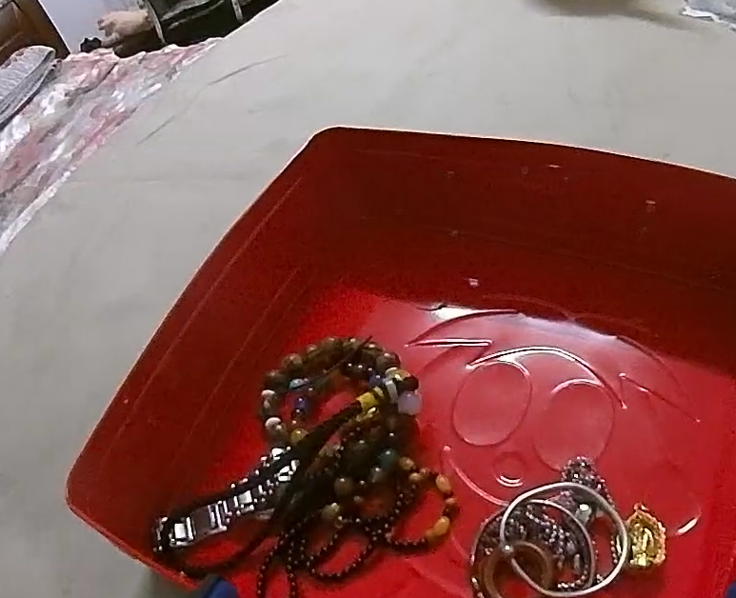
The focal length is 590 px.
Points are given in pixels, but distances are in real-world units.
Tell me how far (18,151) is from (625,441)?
209.3 cm

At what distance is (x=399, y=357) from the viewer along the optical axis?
0.28m

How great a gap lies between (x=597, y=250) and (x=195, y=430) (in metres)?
0.21

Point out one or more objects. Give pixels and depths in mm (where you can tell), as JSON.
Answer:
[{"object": "silver rings", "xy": [546, 549]}, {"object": "beaded bracelets", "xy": [348, 464]}, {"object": "metal watch band", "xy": [219, 513]}, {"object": "small gold charm", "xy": [644, 542], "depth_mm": 182}]

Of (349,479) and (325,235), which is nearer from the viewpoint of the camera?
(349,479)

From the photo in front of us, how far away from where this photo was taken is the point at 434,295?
0.985ft

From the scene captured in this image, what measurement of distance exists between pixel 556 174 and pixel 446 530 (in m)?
0.17

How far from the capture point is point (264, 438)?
0.894 ft

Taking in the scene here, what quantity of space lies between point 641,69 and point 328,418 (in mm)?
361

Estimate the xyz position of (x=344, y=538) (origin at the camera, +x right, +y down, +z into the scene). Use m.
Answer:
(-0.012, 0.098, 0.228)

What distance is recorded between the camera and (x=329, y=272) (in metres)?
0.33

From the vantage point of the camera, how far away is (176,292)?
0.37 meters

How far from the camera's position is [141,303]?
0.38 meters

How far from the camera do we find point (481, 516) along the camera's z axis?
0.22m

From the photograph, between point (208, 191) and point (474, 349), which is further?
point (208, 191)

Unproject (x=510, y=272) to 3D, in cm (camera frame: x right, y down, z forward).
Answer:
(7.2, -1.4, 29.3)

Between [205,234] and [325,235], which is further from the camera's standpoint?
[205,234]

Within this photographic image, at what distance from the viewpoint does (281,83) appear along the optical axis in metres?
0.54
